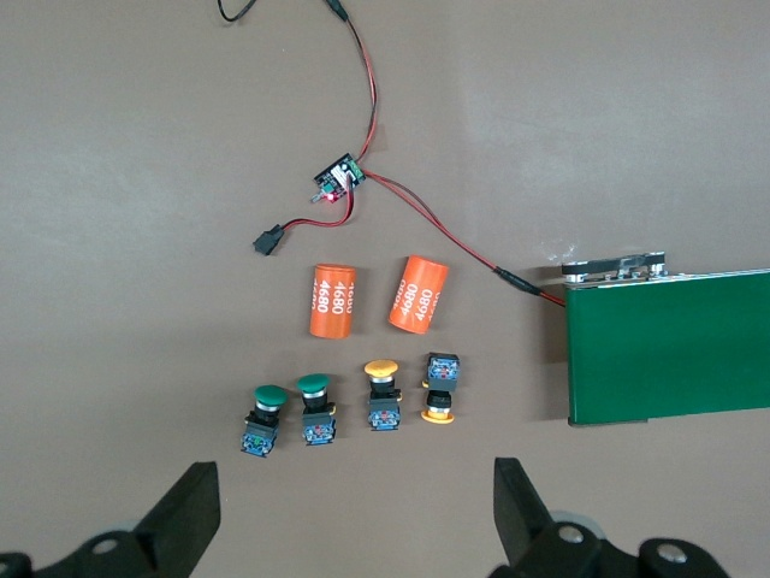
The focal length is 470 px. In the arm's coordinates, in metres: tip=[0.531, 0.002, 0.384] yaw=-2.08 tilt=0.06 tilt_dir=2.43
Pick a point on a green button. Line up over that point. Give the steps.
Green button: at (311, 384)
Where the gripper would land: (384, 299)
Offset right in the picture ≈ -0.086 m
Offset up in the picture ≈ -0.094 m
Picture right, in the arm's axes = (cos(yaw), sin(yaw)) = (cos(-2.08), sin(-2.08)) = (-0.487, -0.873)
Picture up, in the arm's axes = (-sin(yaw), cos(yaw)) = (0.873, -0.487)
Move = offset right × picture right + offset up × picture up = -0.086 × (-0.487, -0.873) + (-0.094) × (0.873, -0.487) = (-0.040, 0.121) m
Goal = tip + move = (0.531, 0.002) + (-0.040, 0.121) = (0.491, 0.123) m
Length of the move = √((-0.040)² + 0.121²) = 0.127 m
Lined up before the move (within 0.02 m)? 0.127 ≥ 0.02, so no
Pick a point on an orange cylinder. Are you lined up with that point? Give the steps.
Orange cylinder: at (335, 279)
Where the gripper would land: (384, 299)
Offset right in the picture ≈ -0.051 m
Offset up in the picture ≈ 0.029 m
Picture right, in the arm's axes = (cos(yaw), sin(yaw)) = (cos(-2.08), sin(-2.08)) = (-0.487, -0.873)
Picture up, in the arm's axes = (-sin(yaw), cos(yaw)) = (0.873, -0.487)
Move = offset right × picture right + offset up × picture up = -0.051 × (-0.487, -0.873) + 0.029 × (0.873, -0.487) = (0.050, 0.030) m
Goal = tip + move = (0.531, 0.002) + (0.050, 0.030) = (0.581, 0.032) m
Length of the move = √(0.050² + 0.030²) = 0.058 m
Lined up (within 0.02 m)? 0.058 ≥ 0.02, so no
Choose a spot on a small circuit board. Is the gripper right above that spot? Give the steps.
Small circuit board: at (343, 175)
Where the gripper would land: (384, 299)
Offset right in the picture ≈ -0.042 m
Offset up in the picture ≈ 0.144 m
Picture right, in the arm's axes = (cos(yaw), sin(yaw)) = (cos(-2.08), sin(-2.08)) = (-0.487, -0.873)
Picture up, in the arm's axes = (-sin(yaw), cos(yaw)) = (0.873, -0.487)
Move = offset right × picture right + offset up × picture up = -0.042 × (-0.487, -0.873) + 0.144 × (0.873, -0.487) = (0.146, -0.033) m
Goal = tip + move = (0.531, 0.002) + (0.146, -0.033) = (0.677, -0.031) m
Length of the move = √(0.146² + (-0.033)²) = 0.150 m
Lined up (within 0.02 m)? 0.150 ≥ 0.02, so no
